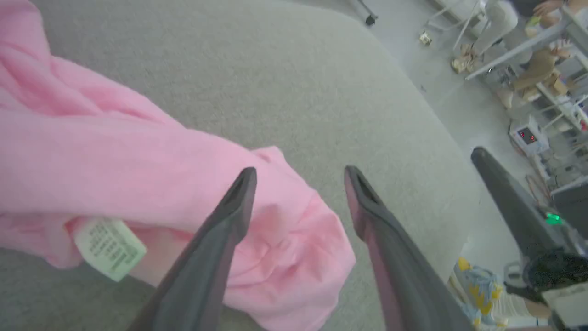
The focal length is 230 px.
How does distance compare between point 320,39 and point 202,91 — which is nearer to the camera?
point 202,91

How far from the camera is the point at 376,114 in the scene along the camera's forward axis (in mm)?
320

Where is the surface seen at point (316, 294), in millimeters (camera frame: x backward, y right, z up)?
(-141, 16, -89)

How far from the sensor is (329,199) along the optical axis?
212 millimetres

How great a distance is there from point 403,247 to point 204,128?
16.0 centimetres

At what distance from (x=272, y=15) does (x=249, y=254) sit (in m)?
0.310

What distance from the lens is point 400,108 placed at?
37.3 centimetres

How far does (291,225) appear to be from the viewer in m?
0.156

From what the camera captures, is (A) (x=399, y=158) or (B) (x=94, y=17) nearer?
(B) (x=94, y=17)

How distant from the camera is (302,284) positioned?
13.9 cm

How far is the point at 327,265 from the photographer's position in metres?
0.147

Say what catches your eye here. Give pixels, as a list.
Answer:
- white sewn-in tag (110, 248)
- garment (92, 152)

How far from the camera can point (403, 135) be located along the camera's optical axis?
336 mm

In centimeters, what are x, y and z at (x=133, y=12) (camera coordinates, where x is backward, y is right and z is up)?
(-19.9, -14.4, 13.1)

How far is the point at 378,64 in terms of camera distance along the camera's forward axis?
0.411 meters

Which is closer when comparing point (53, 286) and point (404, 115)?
point (53, 286)

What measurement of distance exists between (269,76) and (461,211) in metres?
0.349

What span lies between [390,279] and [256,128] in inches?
6.53
